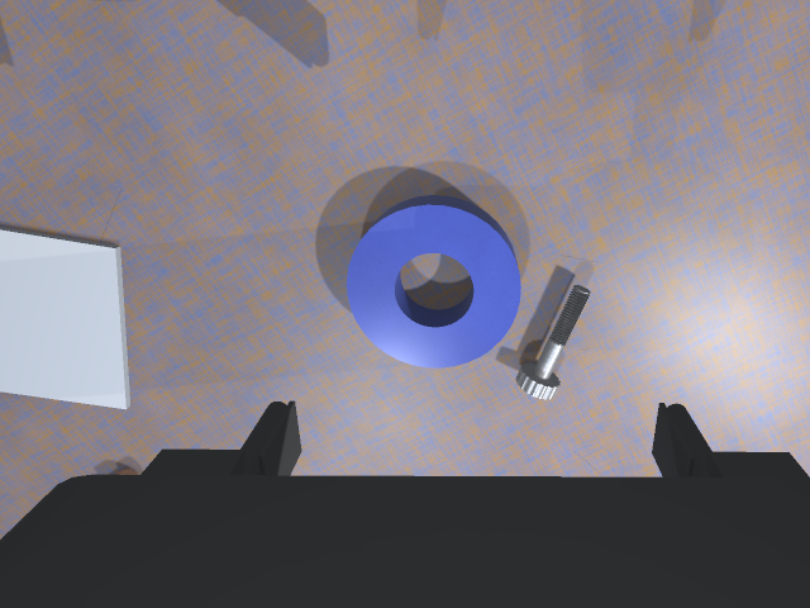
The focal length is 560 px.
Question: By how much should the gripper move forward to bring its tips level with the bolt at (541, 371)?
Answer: about 10.9 centimetres

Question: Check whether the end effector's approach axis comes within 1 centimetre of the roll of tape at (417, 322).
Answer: no

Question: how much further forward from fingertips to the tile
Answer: about 11.7 centimetres

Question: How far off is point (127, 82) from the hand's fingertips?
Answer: about 19.4 centimetres

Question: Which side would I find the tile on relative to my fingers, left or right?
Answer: left

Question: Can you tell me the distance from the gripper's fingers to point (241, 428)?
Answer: about 18.7 centimetres

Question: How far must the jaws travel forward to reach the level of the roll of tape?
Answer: about 10.4 centimetres

